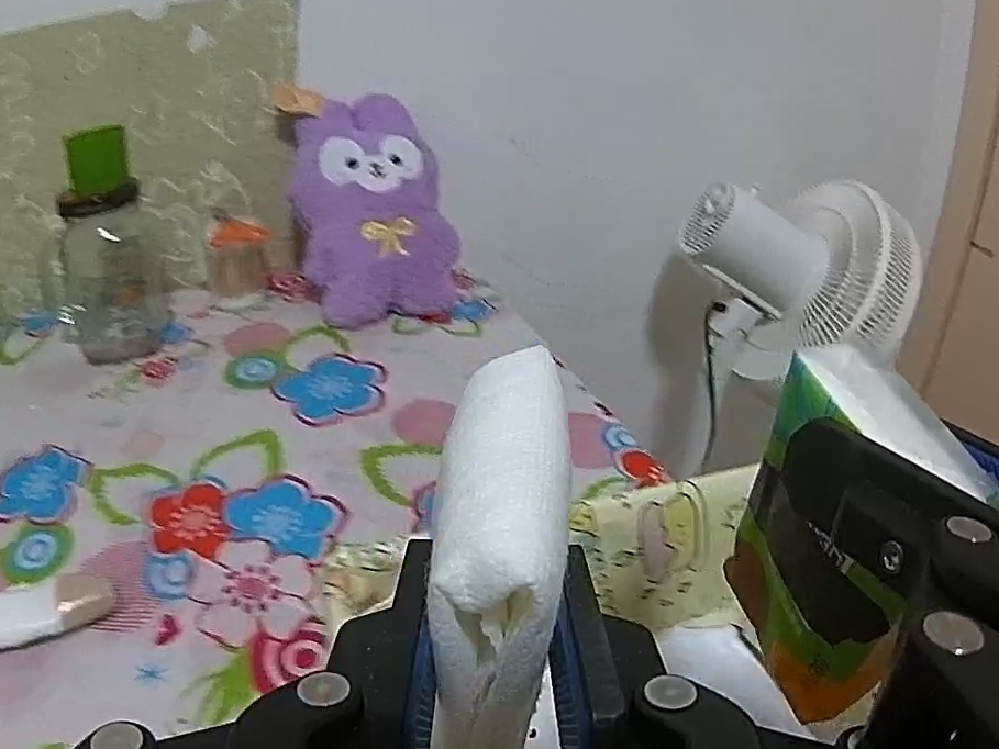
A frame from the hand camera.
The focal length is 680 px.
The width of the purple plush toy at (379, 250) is 12 cm.
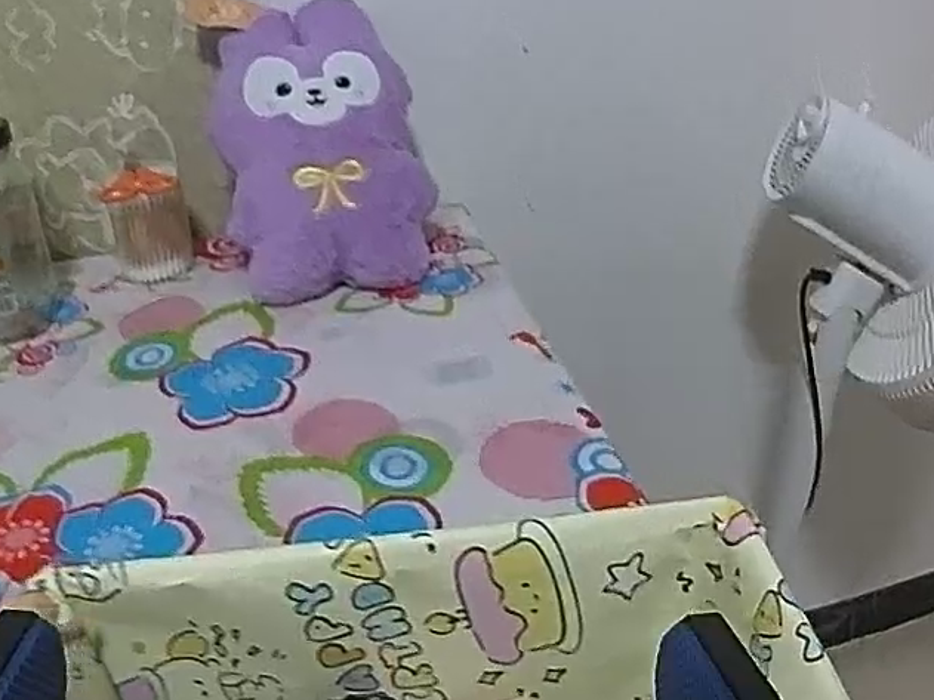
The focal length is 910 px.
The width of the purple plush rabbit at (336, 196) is 12 cm.
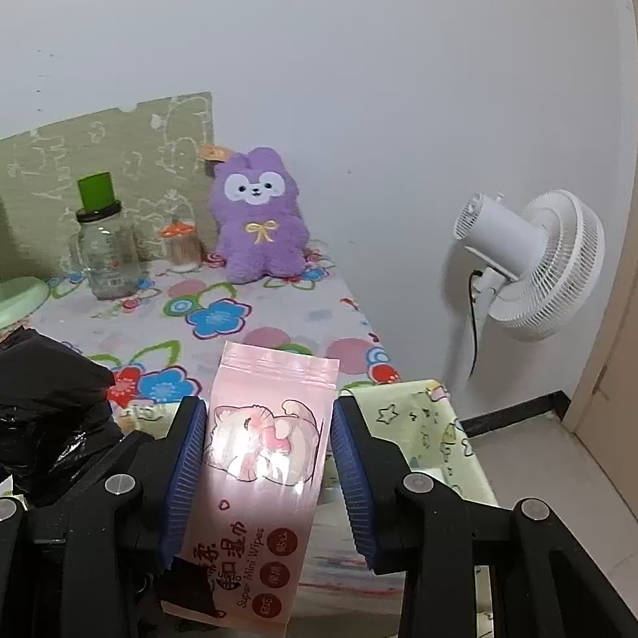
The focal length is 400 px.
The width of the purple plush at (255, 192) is 12 cm.
